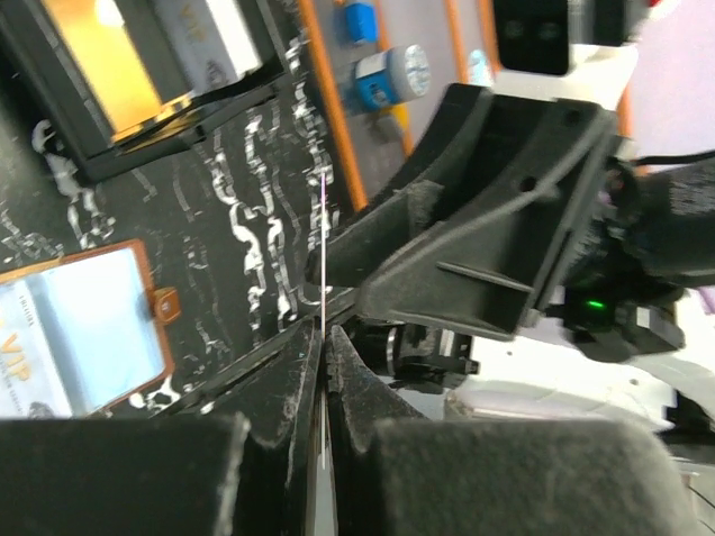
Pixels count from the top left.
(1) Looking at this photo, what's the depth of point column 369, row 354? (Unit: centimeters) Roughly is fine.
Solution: 54
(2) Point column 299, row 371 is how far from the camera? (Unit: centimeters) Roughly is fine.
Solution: 10
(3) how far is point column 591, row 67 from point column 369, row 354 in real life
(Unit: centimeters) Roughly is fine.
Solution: 38
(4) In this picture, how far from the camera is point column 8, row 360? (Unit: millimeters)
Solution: 250
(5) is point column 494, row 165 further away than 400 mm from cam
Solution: No
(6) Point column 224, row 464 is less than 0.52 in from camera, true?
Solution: No
